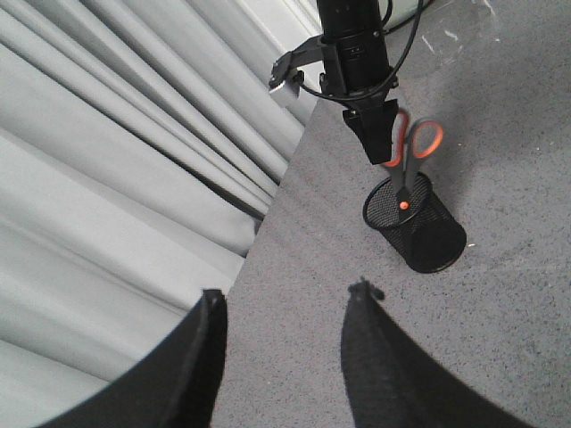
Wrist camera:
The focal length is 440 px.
Work out how far the surface at (x=327, y=310) is from the surface at (x=298, y=41). I need it in millimetres. Use a full sentence. The surface at (x=298, y=41) lies at a distance from the surface at (x=327, y=310) of about 696 millimeters.
From this vantage point, how far off is the surface at (x=20, y=161)? I need it in millimetres. Use a full sentence. The surface at (x=20, y=161) lies at roughly 605 millimeters from the camera.
How far off is the surface at (x=298, y=41) from whoever took this picture? I need it in millimetres. Use a full sentence. The distance from the camera to the surface at (x=298, y=41) is 1063 millimeters.
From this vantage point, how far off is the surface at (x=125, y=154)? I need it in millimetres. Use a full sentence. Relative to the camera, the surface at (x=125, y=154) sits at a depth of 749 millimeters.
